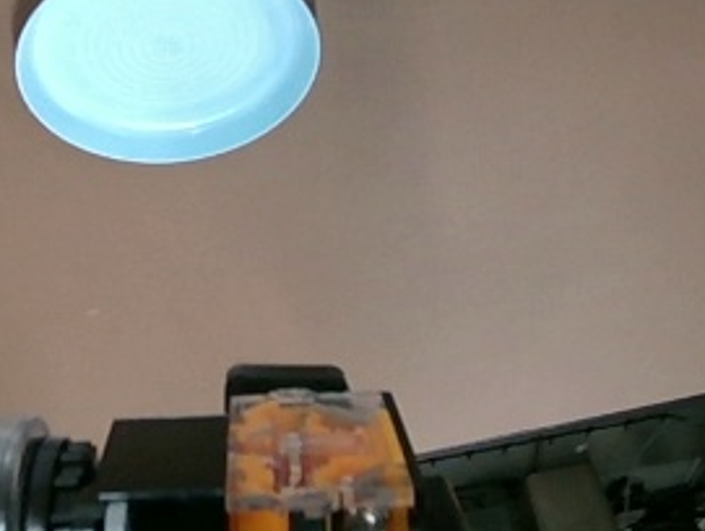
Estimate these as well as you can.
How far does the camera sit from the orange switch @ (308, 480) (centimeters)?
13.1
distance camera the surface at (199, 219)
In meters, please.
0.796
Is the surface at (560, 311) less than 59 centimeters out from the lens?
no
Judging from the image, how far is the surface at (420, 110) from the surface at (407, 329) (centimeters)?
34.9
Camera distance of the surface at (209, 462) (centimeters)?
13.5
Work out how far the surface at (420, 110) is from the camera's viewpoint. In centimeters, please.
73.0
